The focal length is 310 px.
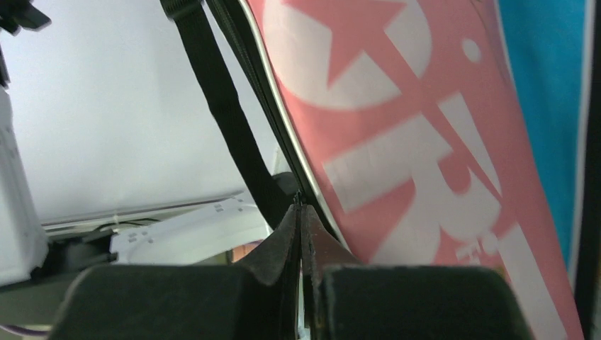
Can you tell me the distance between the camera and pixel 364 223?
143 millimetres

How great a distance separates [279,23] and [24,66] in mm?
543

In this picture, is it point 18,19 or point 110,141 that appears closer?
point 18,19

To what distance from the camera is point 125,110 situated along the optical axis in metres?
0.57

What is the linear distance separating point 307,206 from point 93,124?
581 mm

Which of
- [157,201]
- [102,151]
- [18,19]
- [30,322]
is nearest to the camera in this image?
[18,19]

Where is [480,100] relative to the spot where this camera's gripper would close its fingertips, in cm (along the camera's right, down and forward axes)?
(8.9, -5.5, 0.2)

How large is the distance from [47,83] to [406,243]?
607mm

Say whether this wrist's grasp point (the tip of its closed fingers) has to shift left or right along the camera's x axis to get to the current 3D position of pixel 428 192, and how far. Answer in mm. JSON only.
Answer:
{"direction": "right", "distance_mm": 61}

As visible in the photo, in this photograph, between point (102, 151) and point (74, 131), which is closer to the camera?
point (74, 131)

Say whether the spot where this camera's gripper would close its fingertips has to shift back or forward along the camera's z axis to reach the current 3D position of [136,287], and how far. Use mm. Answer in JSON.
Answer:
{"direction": "back", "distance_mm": 117}

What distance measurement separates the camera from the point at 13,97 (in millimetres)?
484

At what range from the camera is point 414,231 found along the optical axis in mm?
146

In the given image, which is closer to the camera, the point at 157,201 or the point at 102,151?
the point at 102,151

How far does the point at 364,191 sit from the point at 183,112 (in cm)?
56.1

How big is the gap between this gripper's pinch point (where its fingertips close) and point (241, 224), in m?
0.26

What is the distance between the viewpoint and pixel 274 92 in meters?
0.14

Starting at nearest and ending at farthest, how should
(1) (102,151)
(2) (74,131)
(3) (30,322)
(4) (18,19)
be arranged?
1. (4) (18,19)
2. (3) (30,322)
3. (2) (74,131)
4. (1) (102,151)

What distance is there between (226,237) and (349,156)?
0.28 m

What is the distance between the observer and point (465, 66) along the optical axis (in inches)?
5.88

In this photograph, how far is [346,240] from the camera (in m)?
0.14

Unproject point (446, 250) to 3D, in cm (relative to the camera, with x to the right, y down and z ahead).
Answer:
(7.0, 3.7, 14.8)

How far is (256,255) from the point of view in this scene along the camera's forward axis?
86 millimetres

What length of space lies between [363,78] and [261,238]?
0.990ft

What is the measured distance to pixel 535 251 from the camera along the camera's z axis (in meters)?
0.16

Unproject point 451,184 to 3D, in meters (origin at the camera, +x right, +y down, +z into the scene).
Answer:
(0.073, 0.005, 0.149)

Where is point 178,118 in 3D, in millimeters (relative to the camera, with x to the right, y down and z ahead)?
(-252, -111, 619)
